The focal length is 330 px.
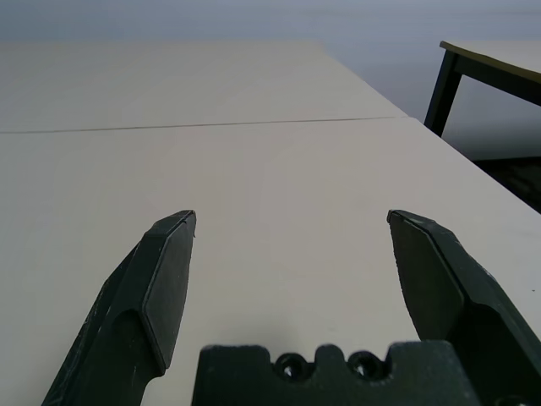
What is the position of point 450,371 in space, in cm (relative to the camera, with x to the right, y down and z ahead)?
(3.2, 2.9, 5.7)

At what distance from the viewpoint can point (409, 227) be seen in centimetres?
10.8

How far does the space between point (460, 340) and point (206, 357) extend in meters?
0.063

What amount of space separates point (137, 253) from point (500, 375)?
0.091 metres

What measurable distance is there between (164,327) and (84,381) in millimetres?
29

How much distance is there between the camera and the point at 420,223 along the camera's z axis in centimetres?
10.3

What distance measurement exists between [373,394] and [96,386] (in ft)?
0.168

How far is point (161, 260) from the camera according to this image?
0.090 meters

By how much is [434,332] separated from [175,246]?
3.07 inches

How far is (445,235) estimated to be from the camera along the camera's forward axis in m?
0.096

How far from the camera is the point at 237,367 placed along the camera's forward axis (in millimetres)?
59

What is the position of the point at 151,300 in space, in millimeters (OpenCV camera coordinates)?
(-28, 24, 82)

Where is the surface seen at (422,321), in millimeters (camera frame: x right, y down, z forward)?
(46, 35, 97)

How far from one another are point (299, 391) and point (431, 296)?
0.055 metres

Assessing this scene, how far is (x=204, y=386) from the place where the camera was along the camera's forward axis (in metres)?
0.056

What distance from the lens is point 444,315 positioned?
8.5cm

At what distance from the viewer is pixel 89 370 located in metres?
0.063

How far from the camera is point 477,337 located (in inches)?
3.06
